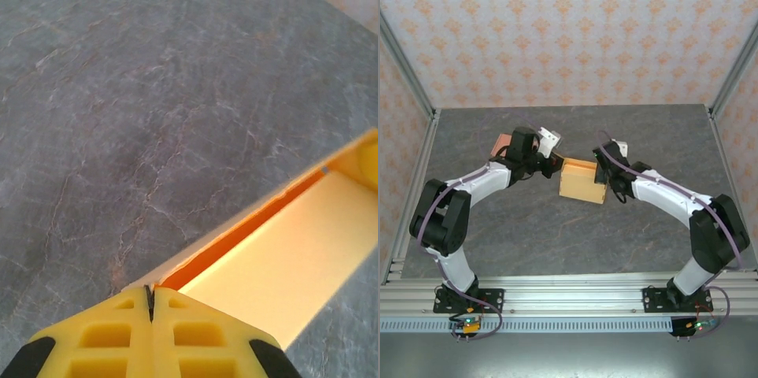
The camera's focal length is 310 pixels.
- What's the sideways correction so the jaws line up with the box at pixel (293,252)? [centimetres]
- It's 6.4cm right.
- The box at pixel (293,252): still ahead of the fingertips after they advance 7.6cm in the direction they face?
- No
